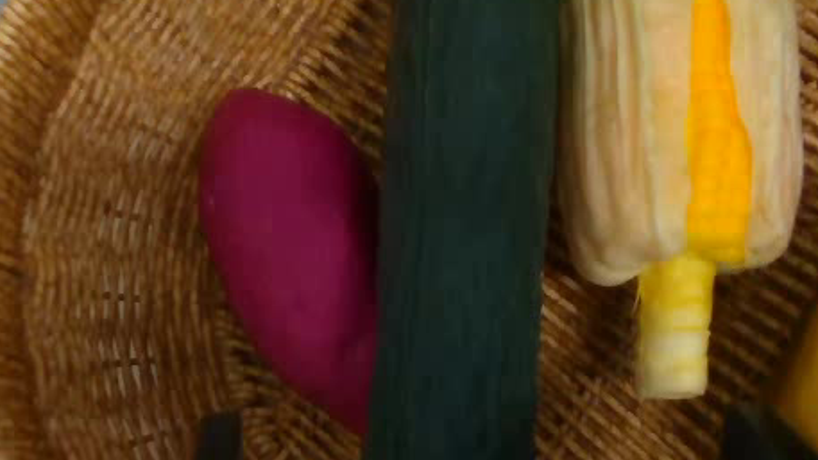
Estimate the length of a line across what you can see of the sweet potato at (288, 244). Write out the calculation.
Actual size ≈ 7.1 cm
Edge pixels: (288, 99), (288, 382)
Apparent size = 382 - 99 = 283 px
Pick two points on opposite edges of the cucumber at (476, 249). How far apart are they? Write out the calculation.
Actual size ≈ 3.5 cm
Edge pixels: (382, 245), (543, 253)
Apparent size = √((543 - 382)² + (253 - 245)²) = 161 px
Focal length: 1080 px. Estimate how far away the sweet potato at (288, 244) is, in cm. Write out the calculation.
Distance = focal length × actual size / apparent size = 1080 × 7.1 / 283 = 27.1 cm
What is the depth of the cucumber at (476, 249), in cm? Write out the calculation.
Distance = focal length × actual size / apparent size = 1080 × 3.5 / 161 = 23.5 cm
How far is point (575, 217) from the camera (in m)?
0.256
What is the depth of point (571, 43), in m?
0.254
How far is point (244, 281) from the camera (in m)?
0.262
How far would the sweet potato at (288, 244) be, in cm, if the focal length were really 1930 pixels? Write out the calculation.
Distance = focal length × actual size / apparent size = 1930 × 7.1 / 283 = 48.4 cm
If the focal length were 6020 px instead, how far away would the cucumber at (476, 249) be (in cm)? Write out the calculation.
Distance = focal length × actual size / apparent size = 6020 × 3.5 / 161 = 130.9 cm
